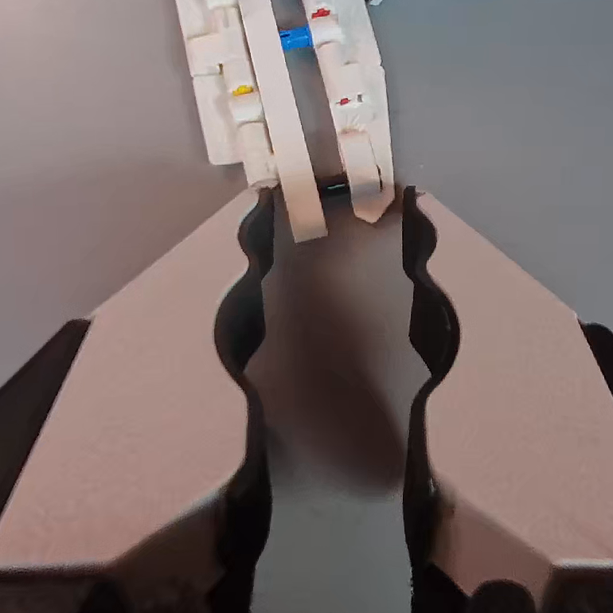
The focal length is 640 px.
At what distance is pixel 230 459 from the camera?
76 mm

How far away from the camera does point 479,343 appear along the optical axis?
0.090 metres

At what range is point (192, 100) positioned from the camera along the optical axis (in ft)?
0.531

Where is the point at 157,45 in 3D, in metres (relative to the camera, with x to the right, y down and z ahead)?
(-0.039, -0.069, 0.165)

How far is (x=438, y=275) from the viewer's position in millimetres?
103

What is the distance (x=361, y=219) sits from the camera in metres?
0.155

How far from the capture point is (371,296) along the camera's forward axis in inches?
5.99

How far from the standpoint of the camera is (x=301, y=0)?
0.532ft

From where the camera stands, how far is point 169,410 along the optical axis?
3.24 inches

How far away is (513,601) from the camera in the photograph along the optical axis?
61 mm

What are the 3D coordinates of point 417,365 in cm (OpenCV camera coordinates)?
(2.6, 1.3, 14.9)
